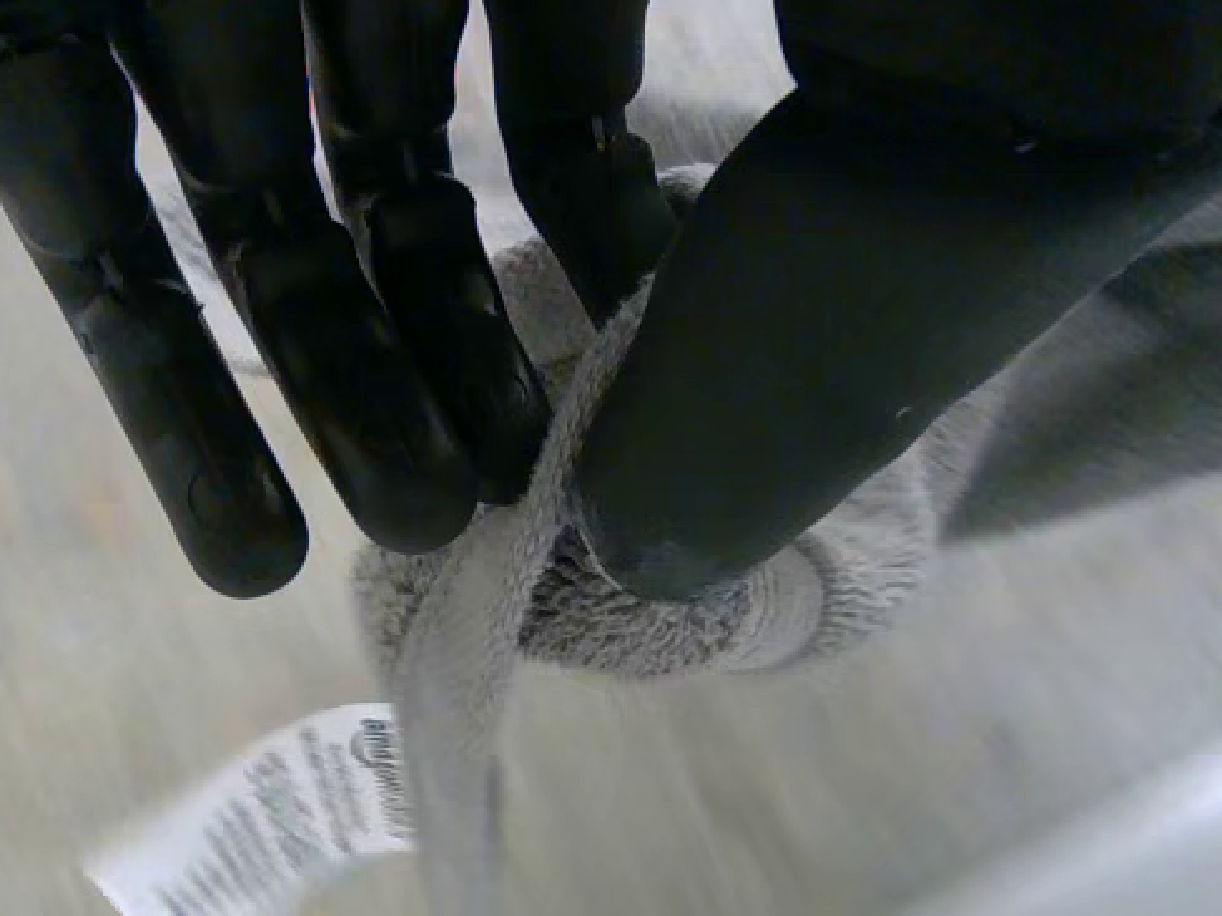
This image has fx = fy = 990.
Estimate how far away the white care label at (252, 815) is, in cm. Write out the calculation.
True span ≈ 8.0 cm
Opposite edges: (221, 768), (303, 891)
Apparent span = sqrt((303 - 221)^2 + (891 - 768)^2) = 148 px
Distance = focal length * true span / apparent span = 990 * 8.0 / 148 = 53.5 cm
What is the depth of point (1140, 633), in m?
0.664
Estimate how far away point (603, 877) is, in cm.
56.6
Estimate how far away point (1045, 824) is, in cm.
63.2
